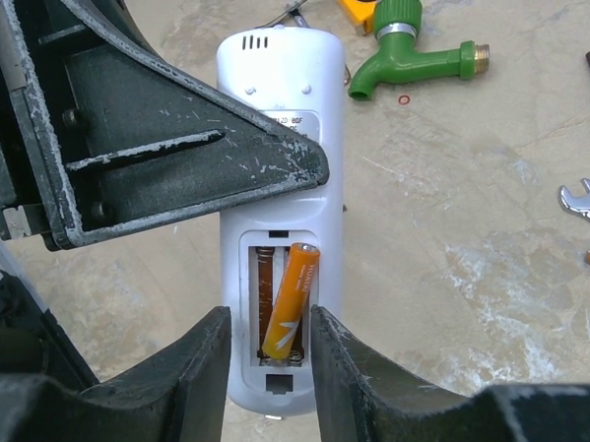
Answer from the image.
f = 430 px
The off-center distance of the silver open-ended spanner from the gripper centerline is 208 mm to the right.
Relative to my fingers, the green tap is on my right.
The side offset from the fingertips to the orange battery at (x=293, y=292) works out to 8 mm to the right.
